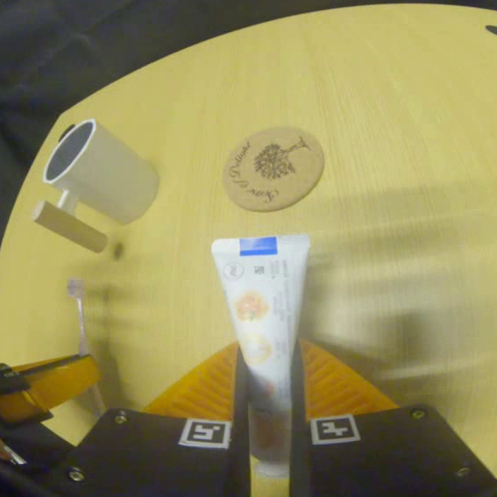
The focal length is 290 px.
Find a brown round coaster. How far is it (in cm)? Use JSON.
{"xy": [276, 164], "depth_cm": 22.8}
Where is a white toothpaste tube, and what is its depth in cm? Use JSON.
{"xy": [260, 263], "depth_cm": 10.0}
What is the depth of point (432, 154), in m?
0.187
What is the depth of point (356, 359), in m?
0.149
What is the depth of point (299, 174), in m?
0.216
